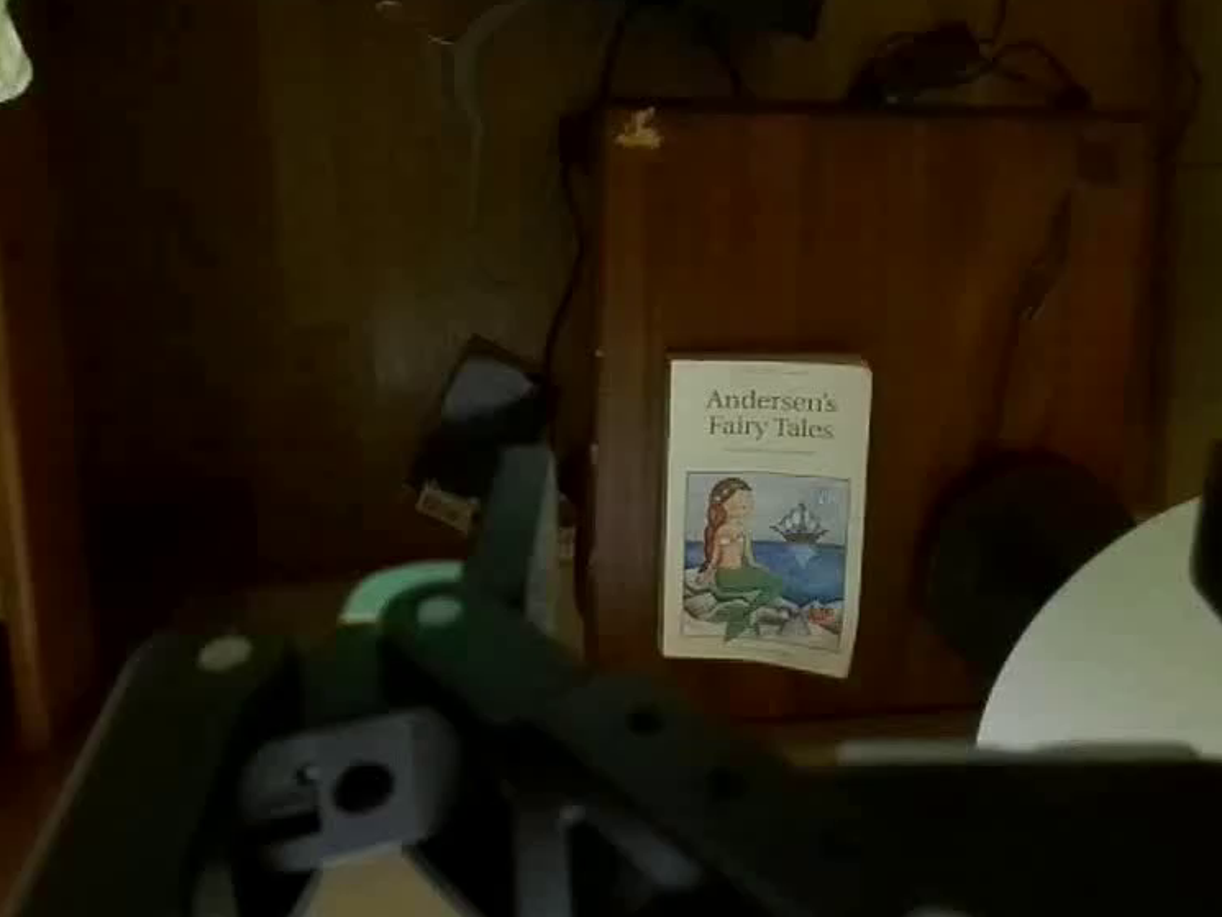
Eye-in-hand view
For the cream book near (763,412), is its width over 0.085 m?
yes
For this image, determine the depth of the cream book near (763,412). Use m. Just the number.
0.756
Longest visible extent of the cream book near (763,412)? Use m. Just the number.
0.200
